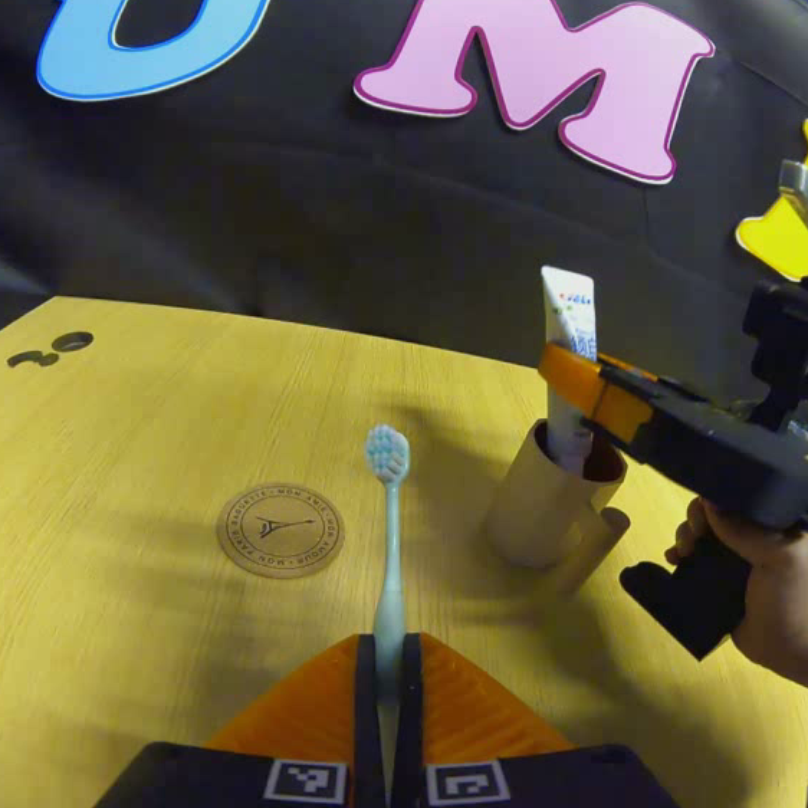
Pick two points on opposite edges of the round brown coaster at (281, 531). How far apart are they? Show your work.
Physical size ≈ 8.8 cm
Edges: (216, 531), (342, 531)
Size in pixels = 342 − 216 = 126 px
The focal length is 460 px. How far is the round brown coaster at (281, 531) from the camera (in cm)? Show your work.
Depth = focal length × physical size / size in pixels = 460 × 8.8 / 126 = 32.1 cm
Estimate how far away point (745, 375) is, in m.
0.565
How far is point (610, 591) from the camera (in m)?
0.318
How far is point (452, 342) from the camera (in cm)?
58.2
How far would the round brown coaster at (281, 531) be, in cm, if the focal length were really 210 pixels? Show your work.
Depth = focal length × physical size / size in pixels = 210 × 8.8 / 126 = 14.7 cm
